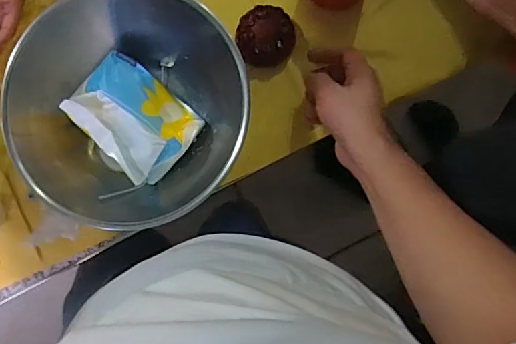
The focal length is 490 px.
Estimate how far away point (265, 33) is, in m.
0.537
